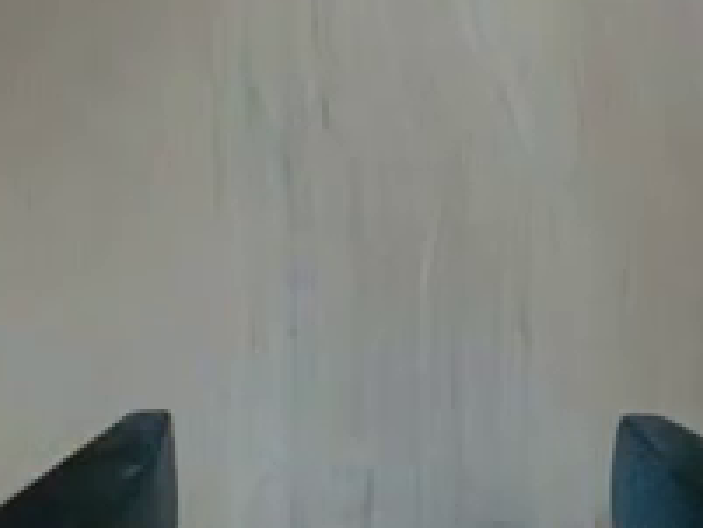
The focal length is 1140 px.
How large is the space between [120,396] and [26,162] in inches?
1.32

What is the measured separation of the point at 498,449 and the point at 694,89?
0.060 metres

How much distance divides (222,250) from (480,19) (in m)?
0.050

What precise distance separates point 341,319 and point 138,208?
0.030m

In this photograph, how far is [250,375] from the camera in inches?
5.46

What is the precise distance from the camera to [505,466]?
0.139 meters

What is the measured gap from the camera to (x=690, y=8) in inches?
6.50

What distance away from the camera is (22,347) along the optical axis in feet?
0.446

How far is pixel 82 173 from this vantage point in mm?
145

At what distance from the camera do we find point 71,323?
13.8cm

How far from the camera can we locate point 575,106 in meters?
0.157

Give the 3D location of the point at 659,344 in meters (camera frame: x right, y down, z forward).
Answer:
(0.039, 0.010, 0.147)

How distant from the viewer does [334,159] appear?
15.0 cm

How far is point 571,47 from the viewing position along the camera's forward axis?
160 millimetres

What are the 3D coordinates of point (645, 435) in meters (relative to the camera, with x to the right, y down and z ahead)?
(0.026, 0.015, 0.103)

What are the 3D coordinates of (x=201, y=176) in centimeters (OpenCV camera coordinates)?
(-2.0, -1.1, 14.7)
